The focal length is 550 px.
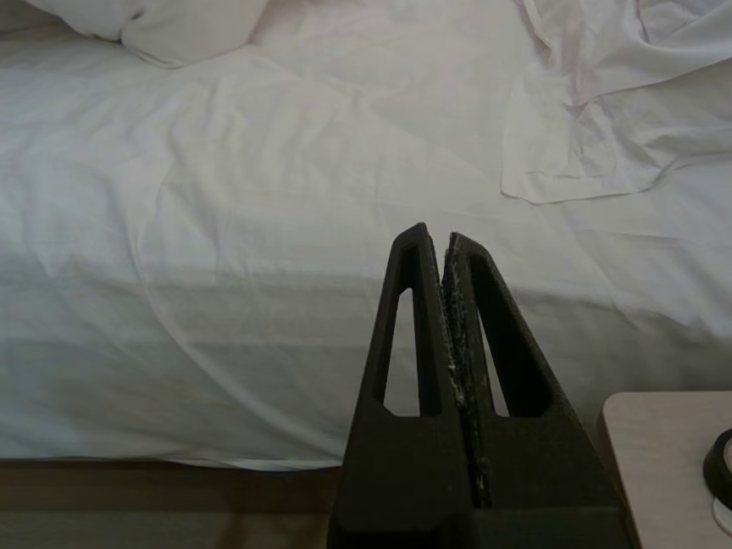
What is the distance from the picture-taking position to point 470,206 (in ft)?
1.376

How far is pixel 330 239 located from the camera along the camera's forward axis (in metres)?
0.414

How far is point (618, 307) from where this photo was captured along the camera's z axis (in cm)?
38.5

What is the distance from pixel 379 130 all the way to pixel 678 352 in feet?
1.020

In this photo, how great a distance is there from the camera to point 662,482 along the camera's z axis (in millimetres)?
324

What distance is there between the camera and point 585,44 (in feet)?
1.585

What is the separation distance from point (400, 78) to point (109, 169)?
0.976 ft

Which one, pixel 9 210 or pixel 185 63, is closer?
pixel 9 210

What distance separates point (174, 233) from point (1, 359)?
18.4 centimetres

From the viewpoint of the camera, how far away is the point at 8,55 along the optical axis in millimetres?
645

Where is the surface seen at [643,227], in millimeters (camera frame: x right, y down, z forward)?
(209, -35, 398)

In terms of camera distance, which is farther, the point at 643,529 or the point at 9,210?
the point at 9,210

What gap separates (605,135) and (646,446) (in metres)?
0.240

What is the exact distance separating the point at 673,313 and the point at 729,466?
11.3 cm

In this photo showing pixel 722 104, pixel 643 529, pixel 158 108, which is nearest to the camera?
pixel 643 529

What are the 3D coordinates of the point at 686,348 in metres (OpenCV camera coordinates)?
(0.241, 0.056, 0.395)

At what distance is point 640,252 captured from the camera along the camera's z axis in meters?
0.391

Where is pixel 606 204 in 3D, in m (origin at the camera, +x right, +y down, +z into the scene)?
(0.184, -0.054, 0.408)

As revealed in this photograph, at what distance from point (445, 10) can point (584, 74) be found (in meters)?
0.323

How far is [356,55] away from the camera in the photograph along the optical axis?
0.626m

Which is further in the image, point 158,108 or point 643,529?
point 158,108

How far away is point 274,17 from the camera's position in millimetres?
728

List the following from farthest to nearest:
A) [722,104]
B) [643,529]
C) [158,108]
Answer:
[158,108]
[722,104]
[643,529]
